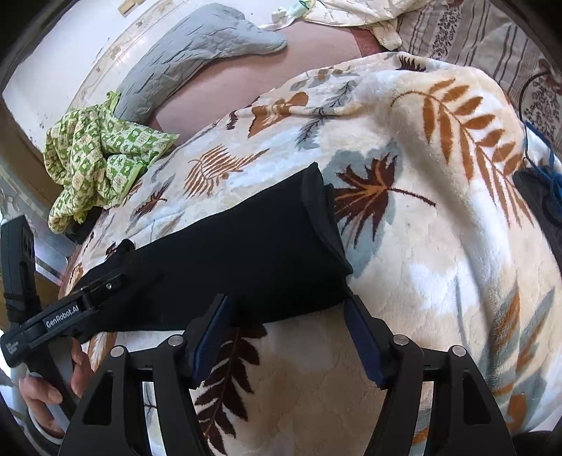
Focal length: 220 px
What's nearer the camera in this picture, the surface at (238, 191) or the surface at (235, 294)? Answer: Pretty sure it's the surface at (235, 294).
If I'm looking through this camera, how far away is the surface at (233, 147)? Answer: Somewhere near 336 millimetres.
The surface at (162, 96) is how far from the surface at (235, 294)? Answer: Roughly 648 millimetres.
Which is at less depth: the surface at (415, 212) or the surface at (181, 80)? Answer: The nearer one is the surface at (415, 212).
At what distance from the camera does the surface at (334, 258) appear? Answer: Its depth is about 116 millimetres.
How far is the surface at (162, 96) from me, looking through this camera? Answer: Around 451 millimetres.
